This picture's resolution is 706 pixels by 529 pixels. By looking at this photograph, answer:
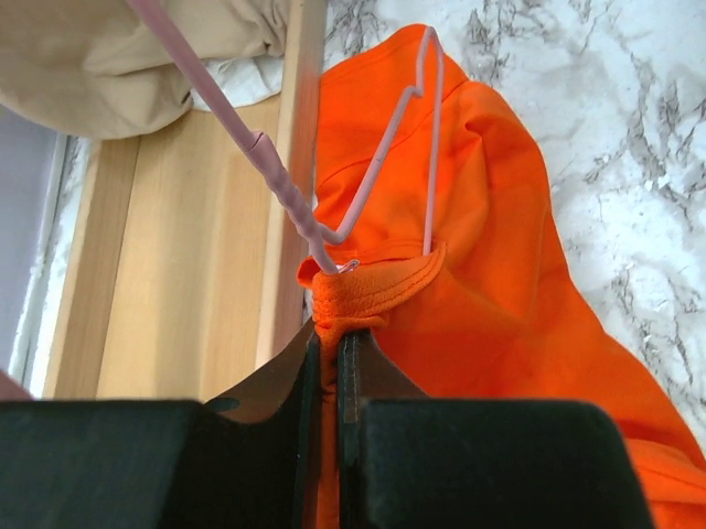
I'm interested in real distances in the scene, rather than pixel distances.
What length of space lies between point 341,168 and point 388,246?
0.371ft

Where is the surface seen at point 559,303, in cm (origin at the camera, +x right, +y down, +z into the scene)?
(14.2, 2.3, 30.1)

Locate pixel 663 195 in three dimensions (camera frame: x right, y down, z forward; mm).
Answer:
(237, -58, 330)

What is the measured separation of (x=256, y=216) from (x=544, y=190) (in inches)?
10.34

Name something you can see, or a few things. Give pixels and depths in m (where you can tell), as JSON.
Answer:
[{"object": "hanger", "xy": [257, 141]}, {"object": "t-shirt", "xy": [485, 254], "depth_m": 0.293}]

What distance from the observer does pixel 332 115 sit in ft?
1.405

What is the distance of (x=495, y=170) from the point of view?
33.8cm

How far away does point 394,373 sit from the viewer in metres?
0.092

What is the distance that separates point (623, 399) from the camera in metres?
0.273

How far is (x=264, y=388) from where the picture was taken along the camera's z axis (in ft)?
0.273

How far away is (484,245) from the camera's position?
0.297 meters

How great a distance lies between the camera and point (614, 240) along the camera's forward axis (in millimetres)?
334

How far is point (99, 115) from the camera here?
438 mm

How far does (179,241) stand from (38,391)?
0.773 feet

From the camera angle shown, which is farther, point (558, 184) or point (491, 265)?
point (558, 184)

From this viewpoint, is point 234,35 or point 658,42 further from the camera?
point 234,35

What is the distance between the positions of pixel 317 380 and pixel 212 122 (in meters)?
0.450

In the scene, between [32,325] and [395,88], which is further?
[32,325]
